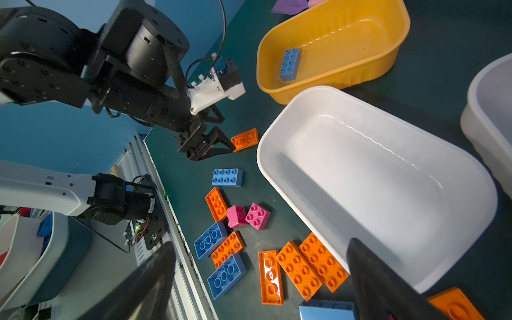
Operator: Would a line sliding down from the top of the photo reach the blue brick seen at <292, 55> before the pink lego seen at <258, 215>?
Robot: yes
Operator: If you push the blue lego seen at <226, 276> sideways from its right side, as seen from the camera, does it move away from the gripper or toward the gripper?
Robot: away from the gripper
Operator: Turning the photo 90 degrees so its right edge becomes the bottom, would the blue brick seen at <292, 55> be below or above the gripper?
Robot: below
